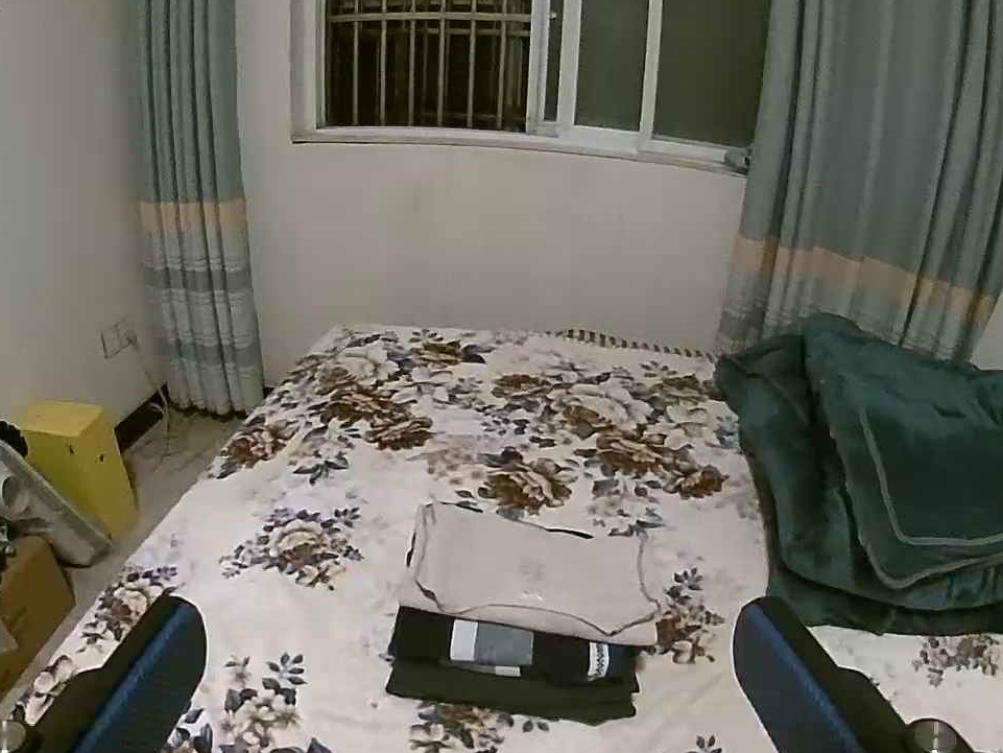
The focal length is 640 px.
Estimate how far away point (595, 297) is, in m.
1.835
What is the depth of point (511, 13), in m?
1.671
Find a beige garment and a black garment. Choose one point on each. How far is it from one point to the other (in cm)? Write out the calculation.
Beige garment: pixel (488, 568), depth ≈ 76.4 cm
Black garment: pixel (604, 700), depth ≈ 72.4 cm
Offset in the image plane ≈ 22.1 cm
Depth offset = 76.4 - 72.4 = 4.0 cm
Straight-line distance = sqrt(offset in the image plane^2 + depth offset^2) = sqrt(22.1^2 + 4.0^2) = 22.5 cm
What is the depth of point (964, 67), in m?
1.133
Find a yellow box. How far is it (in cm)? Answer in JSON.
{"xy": [71, 441], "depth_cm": 145.5}
